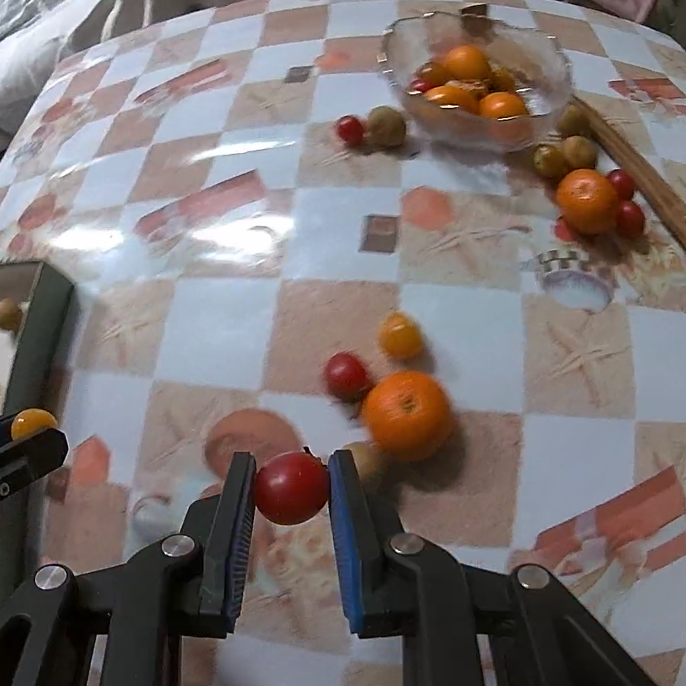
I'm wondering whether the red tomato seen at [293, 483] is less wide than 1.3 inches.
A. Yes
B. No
A. Yes
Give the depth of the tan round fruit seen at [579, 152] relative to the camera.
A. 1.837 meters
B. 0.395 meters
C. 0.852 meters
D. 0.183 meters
D. 0.183 meters
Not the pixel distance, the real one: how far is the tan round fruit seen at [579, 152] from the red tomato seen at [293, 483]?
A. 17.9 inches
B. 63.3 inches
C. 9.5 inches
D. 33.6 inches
C. 9.5 inches
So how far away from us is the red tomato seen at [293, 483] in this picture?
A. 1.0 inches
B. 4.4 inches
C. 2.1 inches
B. 4.4 inches
